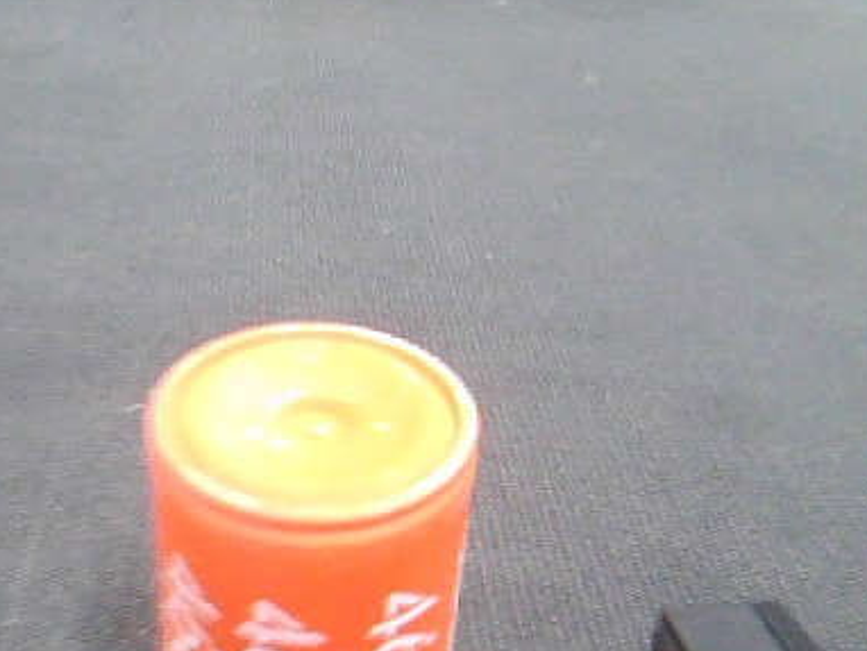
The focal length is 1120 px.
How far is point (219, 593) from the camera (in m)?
0.144
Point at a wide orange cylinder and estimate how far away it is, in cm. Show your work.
Pixel: (309, 447)
Edges: (160, 610), (455, 610)
Size in the image = 455 - 160 = 295 px
True size ~ 4.1 cm
Distance from the camera = focal length * true size / size in the image = 1120 * 4.1 / 295 = 15.6 cm
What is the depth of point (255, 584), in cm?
14.3
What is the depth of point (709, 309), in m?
0.350
